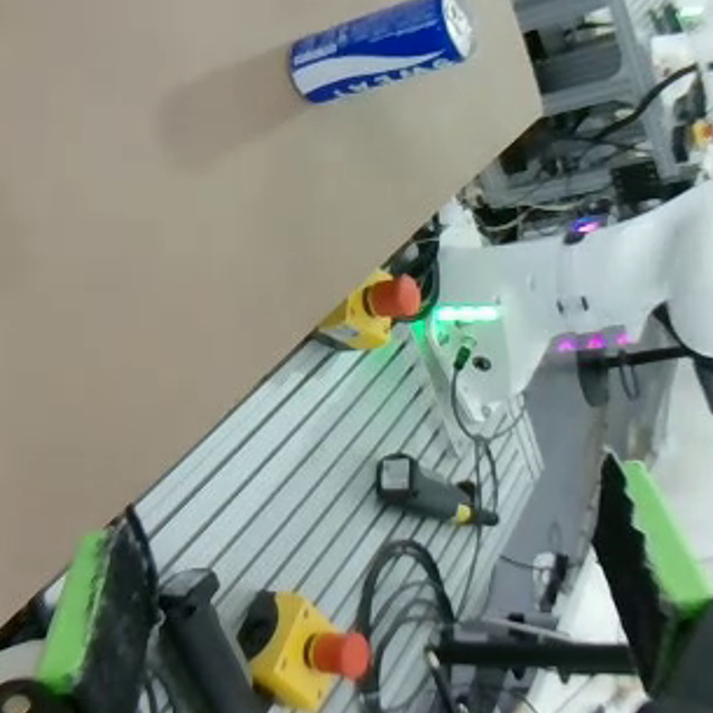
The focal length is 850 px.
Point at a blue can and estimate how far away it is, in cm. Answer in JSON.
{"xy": [419, 36], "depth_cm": 54.9}
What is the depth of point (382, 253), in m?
0.686
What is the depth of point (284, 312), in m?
0.572
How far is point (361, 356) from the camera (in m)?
0.885
